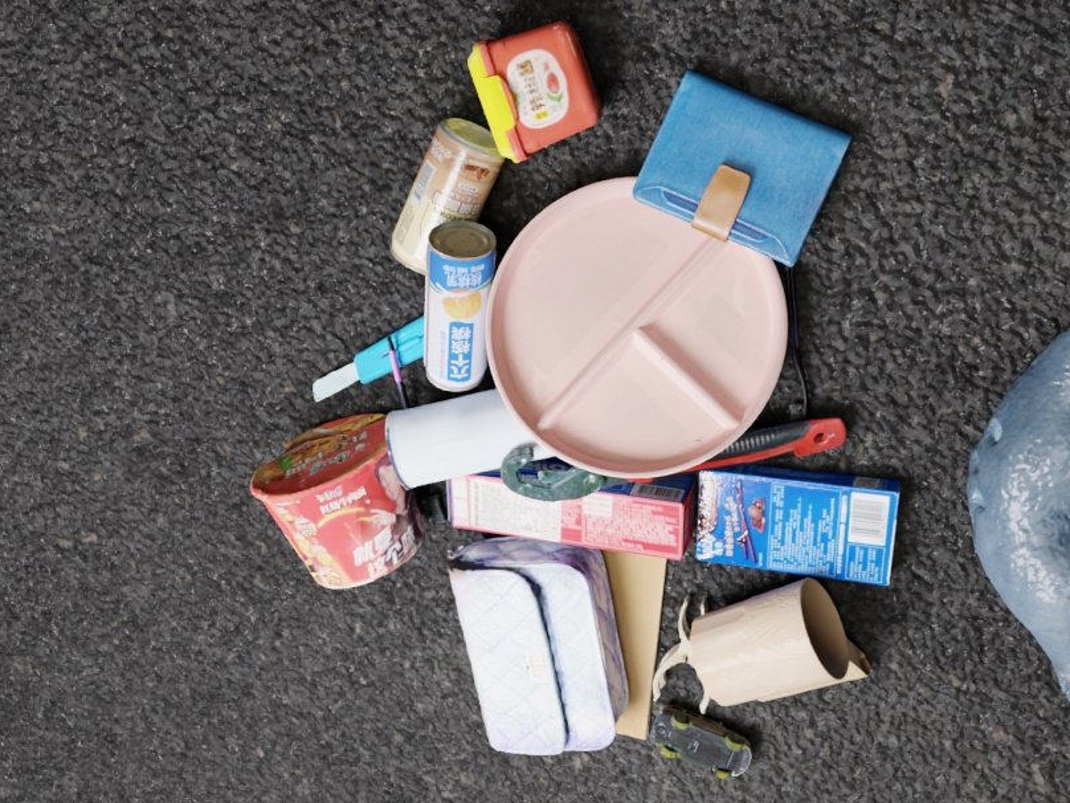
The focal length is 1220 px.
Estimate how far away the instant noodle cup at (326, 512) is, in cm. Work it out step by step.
Opposite edges: (309, 429), (362, 585)
Actual size: about 14.5 cm
Size in the image = sqrt((362 - 309)^2 + (585 - 429)^2) = 165 px
Distance = focal length * actual size / size in the image = 1220 * 14.5 / 165 = 107.2 cm
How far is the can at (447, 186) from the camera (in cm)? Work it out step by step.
Opposite edges: (478, 124), (414, 272)
Actual size: about 12.8 cm
Size in the image = sqrt((478 - 414)^2 + (272 - 124)^2) = 161 px
Distance = focal length * actual size / size in the image = 1220 * 12.8 / 161 = 97.0 cm
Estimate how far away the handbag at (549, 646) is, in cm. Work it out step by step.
Opposite edges: (536, 540), (536, 756)
Actual size: about 19.1 cm
Size in the image = 756 - 540 = 216 px
Distance = focal length * actual size / size in the image = 1220 * 19.1 / 216 = 107.9 cm
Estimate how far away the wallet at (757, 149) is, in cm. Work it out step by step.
Opposite edges: (658, 130), (823, 203)
Actual size: about 13.1 cm
Size in the image = sqrt((823 - 658)^2 + (203 - 130)^2) = 180 px
Distance = focal length * actual size / size in the image = 1220 * 13.1 / 180 = 88.8 cm
